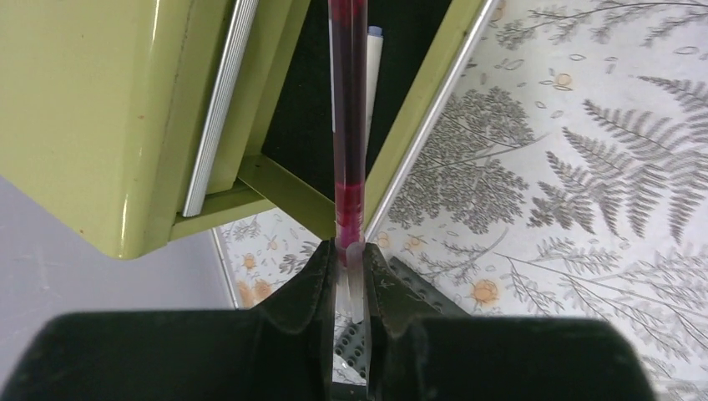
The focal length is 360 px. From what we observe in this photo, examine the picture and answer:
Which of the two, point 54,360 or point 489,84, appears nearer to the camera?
point 54,360

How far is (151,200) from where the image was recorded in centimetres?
19.2

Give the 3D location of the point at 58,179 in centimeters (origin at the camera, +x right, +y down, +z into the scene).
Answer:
(-16.4, -1.4, 19.6)

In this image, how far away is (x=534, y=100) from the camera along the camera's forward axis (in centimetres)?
23.7

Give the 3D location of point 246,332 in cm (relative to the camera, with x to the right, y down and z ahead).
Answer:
(-1.1, 1.3, 3.5)

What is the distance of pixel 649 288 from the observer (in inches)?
8.94

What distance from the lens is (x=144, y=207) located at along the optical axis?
19.2cm

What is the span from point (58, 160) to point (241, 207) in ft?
0.371

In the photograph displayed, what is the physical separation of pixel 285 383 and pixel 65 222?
0.724ft

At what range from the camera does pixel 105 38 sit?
0.154m

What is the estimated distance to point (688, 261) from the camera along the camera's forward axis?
215 millimetres

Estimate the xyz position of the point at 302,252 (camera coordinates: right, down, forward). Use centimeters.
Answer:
(-5.5, 5.0, 37.1)

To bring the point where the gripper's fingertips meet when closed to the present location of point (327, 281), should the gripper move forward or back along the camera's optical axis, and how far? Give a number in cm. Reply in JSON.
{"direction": "back", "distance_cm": 5.1}

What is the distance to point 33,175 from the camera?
20.3 cm

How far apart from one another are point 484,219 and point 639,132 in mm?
108

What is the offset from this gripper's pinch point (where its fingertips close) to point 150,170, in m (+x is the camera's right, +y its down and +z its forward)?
(-0.102, -0.036, 0.032)

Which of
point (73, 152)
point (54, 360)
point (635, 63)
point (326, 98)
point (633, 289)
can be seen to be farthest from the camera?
point (326, 98)

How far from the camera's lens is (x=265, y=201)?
29.5 centimetres

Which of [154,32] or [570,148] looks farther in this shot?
[570,148]

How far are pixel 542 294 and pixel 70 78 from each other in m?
0.314

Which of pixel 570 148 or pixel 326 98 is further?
pixel 326 98

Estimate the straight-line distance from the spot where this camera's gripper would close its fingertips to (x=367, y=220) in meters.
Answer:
0.091

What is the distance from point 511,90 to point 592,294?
150mm

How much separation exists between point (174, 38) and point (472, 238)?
232 mm

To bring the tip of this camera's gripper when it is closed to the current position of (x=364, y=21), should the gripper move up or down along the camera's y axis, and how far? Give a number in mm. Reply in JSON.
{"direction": "up", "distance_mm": 64}

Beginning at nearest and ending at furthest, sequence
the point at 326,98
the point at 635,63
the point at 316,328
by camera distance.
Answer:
1. the point at 316,328
2. the point at 635,63
3. the point at 326,98

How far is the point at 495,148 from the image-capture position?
25.6 centimetres
